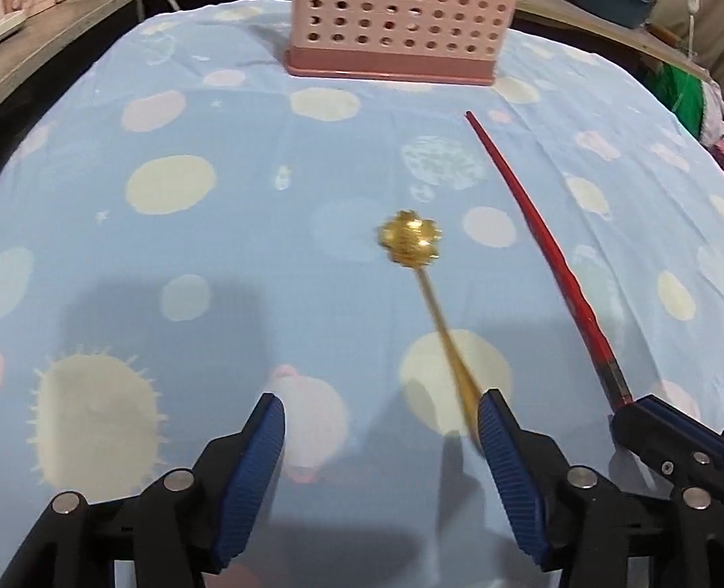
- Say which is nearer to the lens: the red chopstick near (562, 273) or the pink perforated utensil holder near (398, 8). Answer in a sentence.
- Between the red chopstick near (562, 273) and the pink perforated utensil holder near (398, 8), the lens is nearest to the red chopstick.
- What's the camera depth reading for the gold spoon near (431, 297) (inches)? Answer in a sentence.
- The gold spoon near (431, 297) appears at a camera distance of 7 inches.
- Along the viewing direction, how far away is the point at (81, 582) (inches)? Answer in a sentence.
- Looking through the camera, the point at (81, 582) is about 2 inches away.
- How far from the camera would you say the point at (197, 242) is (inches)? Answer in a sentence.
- Judging by eye, the point at (197, 242) is 7 inches from the camera.
